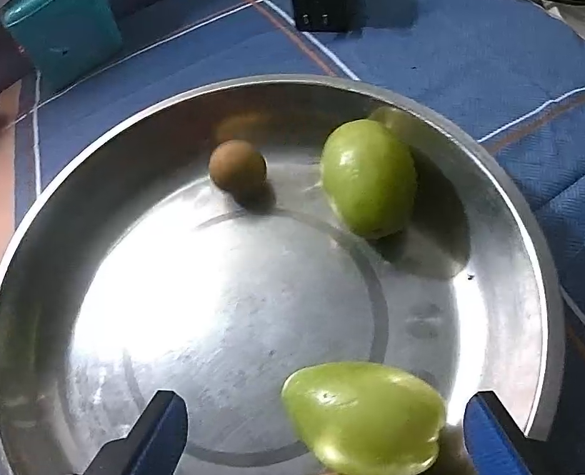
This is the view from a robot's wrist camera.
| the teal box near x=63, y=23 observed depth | 27.3 centimeters |
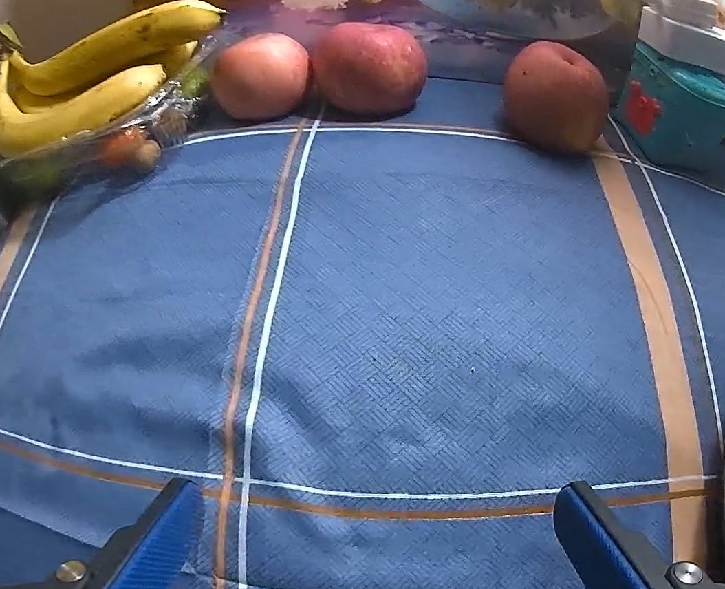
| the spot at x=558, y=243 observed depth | 21.9 centimeters |
